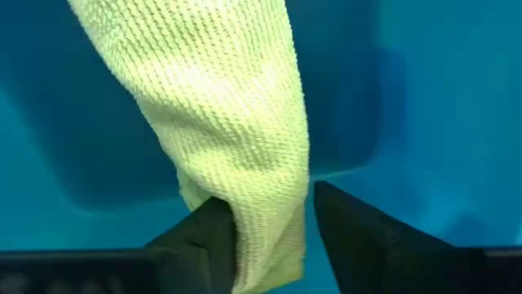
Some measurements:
**Question:** What is the lime green microfiber towel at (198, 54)'s position relative to the fingertips, in the tool frame?
(a) 2.7 cm left, then 5.4 cm down, then 2.1 cm back
(b) 2.7 cm left, then 5.4 cm up, then 2.1 cm back
(c) 2.7 cm right, then 5.4 cm up, then 2.1 cm back
(d) 2.7 cm right, then 5.4 cm down, then 2.1 cm back
**Answer:** (b)

